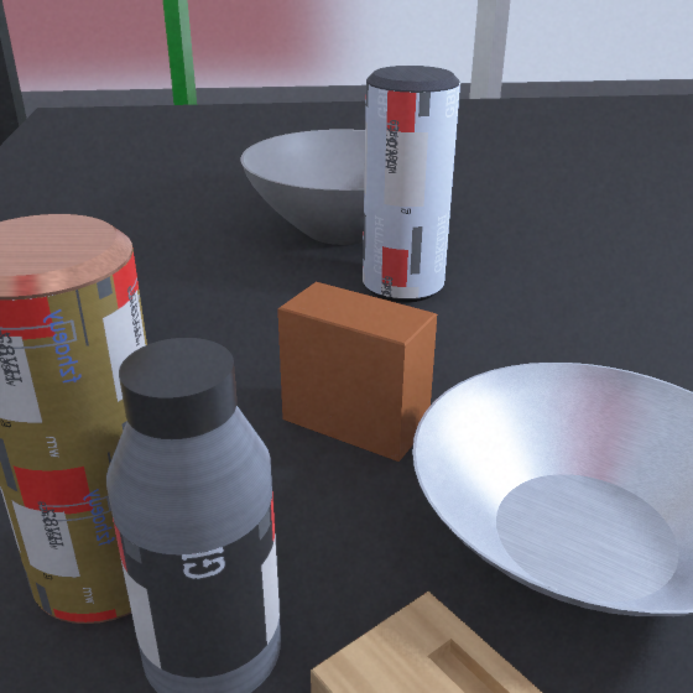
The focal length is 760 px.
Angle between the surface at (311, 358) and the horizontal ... 90°
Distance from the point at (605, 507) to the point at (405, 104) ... 23 centimeters
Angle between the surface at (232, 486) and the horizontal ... 65°
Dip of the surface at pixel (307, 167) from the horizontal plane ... 52°
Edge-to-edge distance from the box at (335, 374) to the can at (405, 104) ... 10 centimeters
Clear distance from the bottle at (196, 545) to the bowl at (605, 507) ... 6 centimeters
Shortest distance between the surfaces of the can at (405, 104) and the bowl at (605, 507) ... 14 centimeters
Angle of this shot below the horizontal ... 31°
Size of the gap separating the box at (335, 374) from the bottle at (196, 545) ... 10 centimeters
